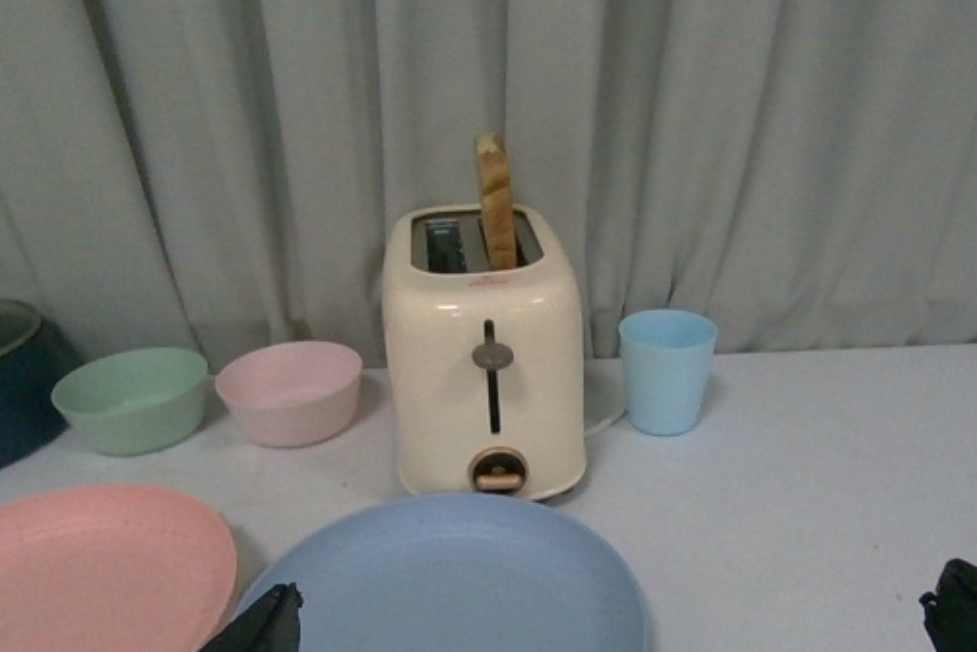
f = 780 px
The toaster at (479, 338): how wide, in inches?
4.9
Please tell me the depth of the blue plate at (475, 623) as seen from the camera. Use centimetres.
44.7
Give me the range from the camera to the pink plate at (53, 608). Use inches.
18.3
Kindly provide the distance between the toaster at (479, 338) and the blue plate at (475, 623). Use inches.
6.6
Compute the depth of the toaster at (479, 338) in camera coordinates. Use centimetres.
46.8
